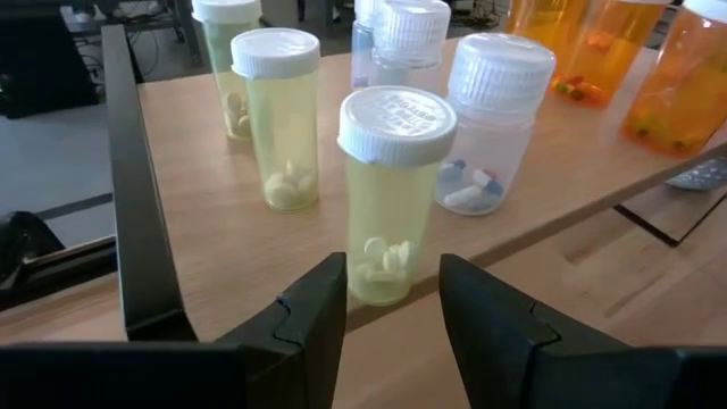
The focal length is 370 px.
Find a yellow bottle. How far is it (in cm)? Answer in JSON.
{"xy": [391, 194], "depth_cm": 9.4}
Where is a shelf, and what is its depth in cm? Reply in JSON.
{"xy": [205, 245], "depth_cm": 13.2}
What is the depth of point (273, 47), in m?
0.11
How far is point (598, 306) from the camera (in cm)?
29.4
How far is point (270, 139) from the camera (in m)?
0.13
